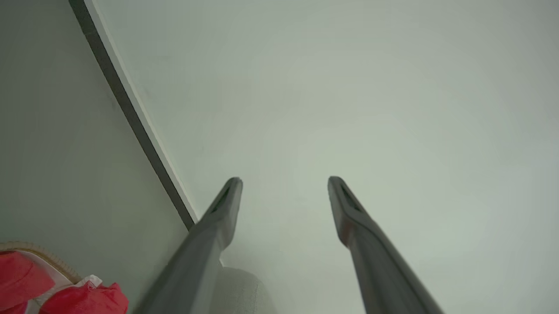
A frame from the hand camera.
Query: Is the pale wall at (371, 87) nearer the camera than the spot at (467, 161) is? Write 1 for yes and 0 for no.
Result: 1
Query: I'd like the distance from the camera to the spot at (340, 18). Report lengths in centimetres. Just the number.
Result: 50.4
Query: Which lies at the greater depth: the spot at (480, 231) or the spot at (321, 52)?
Result: spot at (480, 231)
Query: Along the viewing direction, how far away is the spot at (296, 105)? Report lengths in centimetres. Just the number.
Result: 61.1
Query: Depth estimate for the spot at (443, 29), please. Report lengths in centimetres. Just the number.
Result: 50.0
Query: What depth does the camera see the spot at (454, 158) at? Report lengths in centimetres. Just the number.
Result: 67.1
